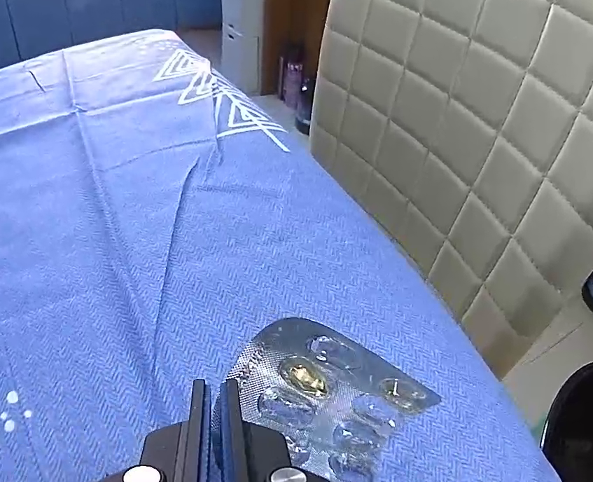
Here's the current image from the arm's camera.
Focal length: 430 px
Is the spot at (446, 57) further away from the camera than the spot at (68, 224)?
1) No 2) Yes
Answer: 2
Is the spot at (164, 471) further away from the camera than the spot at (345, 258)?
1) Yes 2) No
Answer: 2
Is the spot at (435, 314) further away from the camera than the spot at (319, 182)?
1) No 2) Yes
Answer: 1
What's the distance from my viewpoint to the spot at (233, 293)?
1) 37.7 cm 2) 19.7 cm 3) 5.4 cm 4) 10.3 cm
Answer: 2
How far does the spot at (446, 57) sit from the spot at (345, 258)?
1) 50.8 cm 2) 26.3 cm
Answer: 2
